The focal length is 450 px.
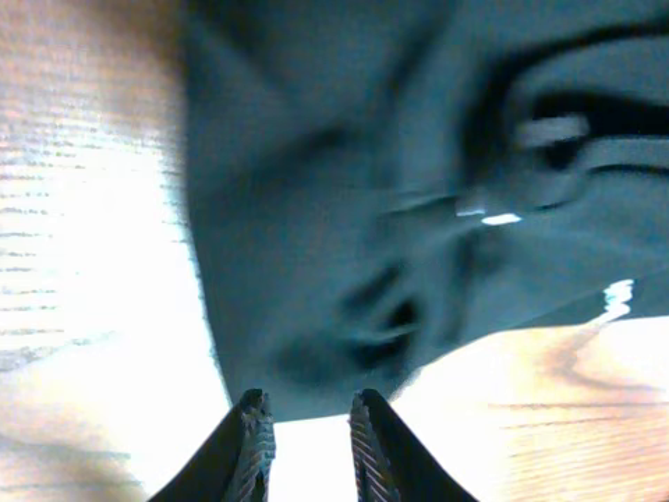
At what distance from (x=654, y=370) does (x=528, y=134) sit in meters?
0.196

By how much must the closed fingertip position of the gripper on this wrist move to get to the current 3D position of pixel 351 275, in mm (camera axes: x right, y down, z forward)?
(13, -24, 94)

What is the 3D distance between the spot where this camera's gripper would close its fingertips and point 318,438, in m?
0.147

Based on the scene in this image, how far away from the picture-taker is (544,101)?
18.3cm

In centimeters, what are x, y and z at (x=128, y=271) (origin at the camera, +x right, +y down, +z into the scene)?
(-7.6, 0.7, 16.3)

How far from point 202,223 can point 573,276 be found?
17.8 centimetres

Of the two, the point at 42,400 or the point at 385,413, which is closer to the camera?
the point at 385,413

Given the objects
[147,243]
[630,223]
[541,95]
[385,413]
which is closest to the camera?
[385,413]

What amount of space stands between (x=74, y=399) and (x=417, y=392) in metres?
0.159

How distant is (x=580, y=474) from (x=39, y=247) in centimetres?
35.1

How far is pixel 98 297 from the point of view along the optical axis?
163 mm

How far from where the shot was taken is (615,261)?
0.229 meters

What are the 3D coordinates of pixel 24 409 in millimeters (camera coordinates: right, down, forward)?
(-124, 63, 174)

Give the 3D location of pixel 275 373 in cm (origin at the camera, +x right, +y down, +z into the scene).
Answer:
(-2.7, 5.4, 20.1)

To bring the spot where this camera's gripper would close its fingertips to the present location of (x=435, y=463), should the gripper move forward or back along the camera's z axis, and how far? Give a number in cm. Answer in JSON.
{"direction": "back", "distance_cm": 3.2}

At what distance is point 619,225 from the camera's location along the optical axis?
0.217 m

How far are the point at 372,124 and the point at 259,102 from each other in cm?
4.2

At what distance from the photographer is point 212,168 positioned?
6.16 inches

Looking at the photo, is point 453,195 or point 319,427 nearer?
point 453,195

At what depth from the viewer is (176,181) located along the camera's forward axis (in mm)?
154

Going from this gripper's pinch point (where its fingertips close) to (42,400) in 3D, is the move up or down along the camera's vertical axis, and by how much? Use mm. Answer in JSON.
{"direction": "down", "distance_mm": 26}

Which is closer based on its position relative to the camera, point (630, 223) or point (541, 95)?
point (541, 95)

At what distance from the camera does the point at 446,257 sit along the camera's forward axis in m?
0.201

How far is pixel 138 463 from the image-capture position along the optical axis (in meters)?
0.202

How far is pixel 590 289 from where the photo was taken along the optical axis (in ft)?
0.771

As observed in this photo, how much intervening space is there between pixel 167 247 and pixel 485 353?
16.5cm

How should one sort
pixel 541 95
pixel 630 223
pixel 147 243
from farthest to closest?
pixel 630 223
pixel 541 95
pixel 147 243
